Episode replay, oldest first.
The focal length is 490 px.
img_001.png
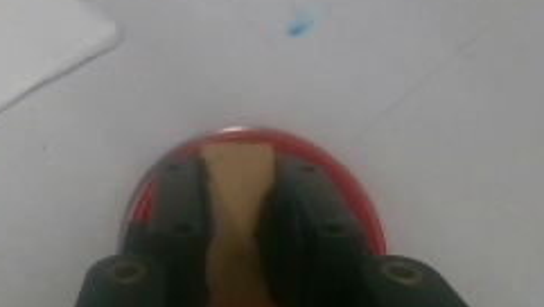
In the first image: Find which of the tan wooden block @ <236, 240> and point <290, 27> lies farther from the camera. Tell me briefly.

Point <290, 27> is deeper.

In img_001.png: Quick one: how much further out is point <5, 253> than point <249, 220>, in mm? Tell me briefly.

Estimated 41 mm.

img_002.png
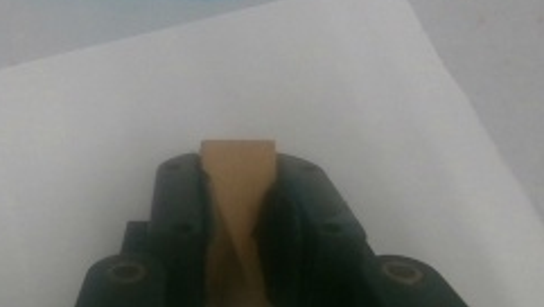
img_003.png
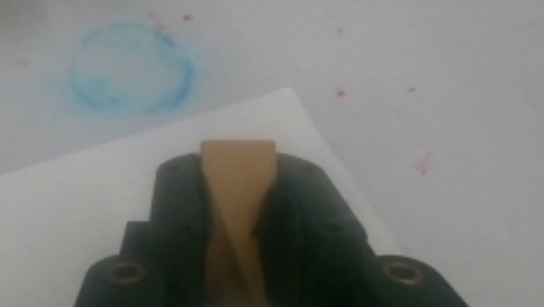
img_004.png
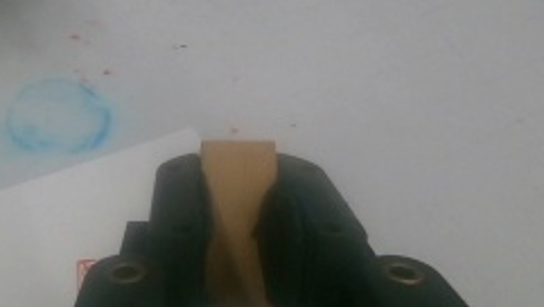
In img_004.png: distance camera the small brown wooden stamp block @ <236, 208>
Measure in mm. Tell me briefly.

Its depth is about 93 mm.

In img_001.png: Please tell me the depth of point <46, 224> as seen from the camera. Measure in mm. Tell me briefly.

Close to 141 mm.

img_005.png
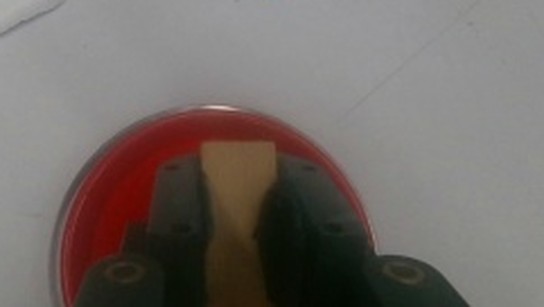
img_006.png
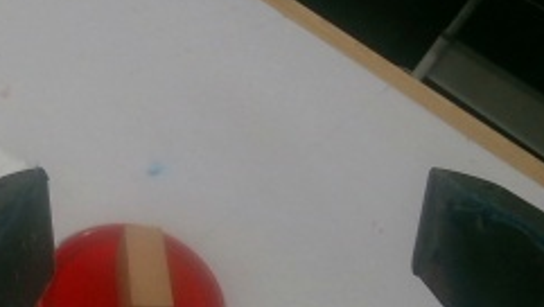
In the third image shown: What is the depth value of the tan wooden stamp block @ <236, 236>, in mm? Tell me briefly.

Somewhere near 92 mm.

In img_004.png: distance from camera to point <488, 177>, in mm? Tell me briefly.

Maybe 277 mm.

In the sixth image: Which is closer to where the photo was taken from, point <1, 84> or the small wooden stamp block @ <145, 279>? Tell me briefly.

The small wooden stamp block @ <145, 279> is nearer the lens.

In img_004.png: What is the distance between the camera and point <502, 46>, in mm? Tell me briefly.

Roughly 341 mm.

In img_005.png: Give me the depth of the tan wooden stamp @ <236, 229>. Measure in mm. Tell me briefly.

Close to 91 mm.

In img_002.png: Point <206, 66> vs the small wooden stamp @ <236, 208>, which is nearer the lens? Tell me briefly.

The small wooden stamp @ <236, 208>, it seems.

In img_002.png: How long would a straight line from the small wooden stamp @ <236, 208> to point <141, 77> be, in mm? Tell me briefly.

My estimate is 50 mm.

